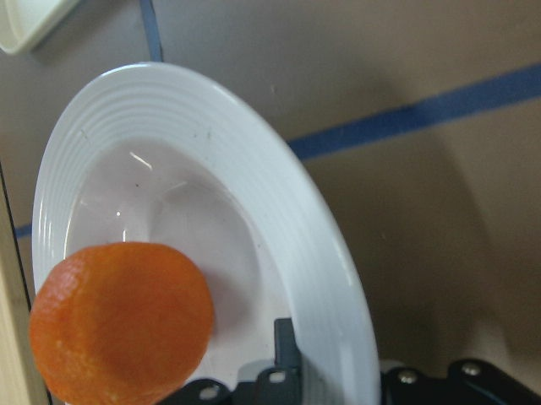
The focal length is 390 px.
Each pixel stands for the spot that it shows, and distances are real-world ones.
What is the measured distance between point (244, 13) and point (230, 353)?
6.20 inches

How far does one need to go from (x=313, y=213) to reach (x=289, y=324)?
53mm

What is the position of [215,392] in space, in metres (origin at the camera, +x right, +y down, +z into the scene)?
(-0.015, 0.051, 0.105)

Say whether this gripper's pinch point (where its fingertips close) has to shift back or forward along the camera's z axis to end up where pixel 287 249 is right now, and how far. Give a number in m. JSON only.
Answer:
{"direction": "back", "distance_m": 0.044}

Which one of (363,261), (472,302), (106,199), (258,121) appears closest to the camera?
(258,121)

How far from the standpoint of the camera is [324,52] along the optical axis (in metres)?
0.16

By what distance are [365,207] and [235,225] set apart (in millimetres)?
54

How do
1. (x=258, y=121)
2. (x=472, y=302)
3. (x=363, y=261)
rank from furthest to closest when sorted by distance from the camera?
(x=363, y=261), (x=472, y=302), (x=258, y=121)

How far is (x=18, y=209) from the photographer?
1.143 ft

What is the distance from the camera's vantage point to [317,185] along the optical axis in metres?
0.17

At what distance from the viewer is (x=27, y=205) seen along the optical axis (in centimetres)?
33.6

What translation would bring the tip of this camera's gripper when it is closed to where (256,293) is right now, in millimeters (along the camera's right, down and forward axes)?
(-19, -19, 9)

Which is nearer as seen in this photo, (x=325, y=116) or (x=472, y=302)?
(x=472, y=302)

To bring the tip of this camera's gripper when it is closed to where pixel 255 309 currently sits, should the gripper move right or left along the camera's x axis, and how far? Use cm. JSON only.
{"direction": "left", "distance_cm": 1.9}

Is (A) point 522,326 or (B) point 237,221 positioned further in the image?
(B) point 237,221

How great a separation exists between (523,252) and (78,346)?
0.499ft

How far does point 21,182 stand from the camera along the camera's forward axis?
0.34 metres

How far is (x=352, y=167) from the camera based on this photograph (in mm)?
158

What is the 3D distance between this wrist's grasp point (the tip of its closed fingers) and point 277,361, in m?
0.04

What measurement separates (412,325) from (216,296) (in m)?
0.09

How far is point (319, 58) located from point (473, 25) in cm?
5.7

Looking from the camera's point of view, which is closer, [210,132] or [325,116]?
[210,132]

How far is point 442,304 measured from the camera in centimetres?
14.4

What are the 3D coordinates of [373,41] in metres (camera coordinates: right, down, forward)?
(0.038, -0.060, 0.147)

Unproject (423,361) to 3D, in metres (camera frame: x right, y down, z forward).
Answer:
(0.057, 0.061, 0.150)

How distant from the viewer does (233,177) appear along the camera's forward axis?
0.413 ft

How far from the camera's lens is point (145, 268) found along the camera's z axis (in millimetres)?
158
